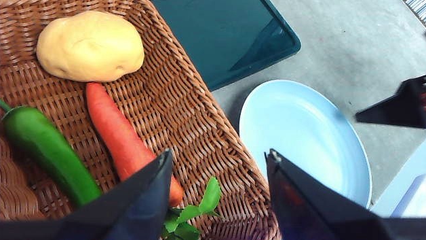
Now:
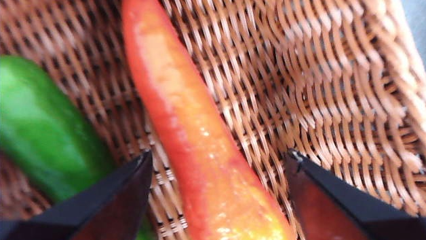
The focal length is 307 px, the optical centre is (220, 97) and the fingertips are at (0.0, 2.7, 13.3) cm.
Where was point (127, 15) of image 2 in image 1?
[90, 93]
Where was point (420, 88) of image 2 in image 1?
[219, 111]
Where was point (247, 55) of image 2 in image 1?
[148, 117]
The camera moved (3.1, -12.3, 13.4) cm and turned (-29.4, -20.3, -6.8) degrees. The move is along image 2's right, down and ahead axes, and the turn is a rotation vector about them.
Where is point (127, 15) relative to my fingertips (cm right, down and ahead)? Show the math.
Match in image 1: (90, 93)
Lens distortion: small
Without the rotation = (90, 93) rotated by (29.4, 20.3, 6.8) degrees = (209, -85)
Parallax in y = -85 − 15 = -100 px
Pixels from centre = -85 − 97 = -182 px
Depth = (focal length × move down − pixels from centre × move ahead) / parallax = (307 × (-12.3) − (-182) × 13.4) / (-100) = (-3776.1 − (-2438.8)) / (-100) = -1337.3 / (-100) = 13.4 cm
Right of the camera = (x − centre x) × depth / focal length = (127 − 220) × 13.4 / 307 = -4.1 cm
Down from the camera = (y − centre y) × depth / focal length = (15 − 97) × 13.4 / 307 = -3.6 cm
Offset = (right, down, depth) − fingertips = (-4.1, -3.6, 13.4) − (0.0, 2.7, 13.3) = (-4.1, -6.3, 0.1) cm
Would closing now pinch that exact spot? no
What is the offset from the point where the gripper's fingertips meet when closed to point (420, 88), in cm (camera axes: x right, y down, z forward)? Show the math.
Match in image 1: (219, 111)
Lens distortion: small
Without the rotation = (219, 111) rotated by (29.4, 20.3, 6.8) degrees = (351, -57)
Parallax in y = -57 − 88 = -145 px
Pixels from centre = -57 − 97 = -154 px
Depth = (focal length × move down − pixels from centre × move ahead) / parallax = (307 × (-12.3) − (-154) × 13.4) / (-145) = (-3776.1 − (-2063.6)) / (-145) = -1712.5 / (-145) = 11.8 cm
Right of the camera = (x − centre x) × depth / focal length = (420 − 220) × 11.8 / 307 = 7.7 cm
Down from the camera = (y − centre y) × depth / focal length = (88 − 97) × 11.8 / 307 = -0.3 cm
Offset = (right, down, depth) − fingertips = (7.7, -0.3, 11.8) − (0.0, 2.7, 13.3) = (7.7, -3.0, -1.5) cm
Would closing now pinch that exact spot? no
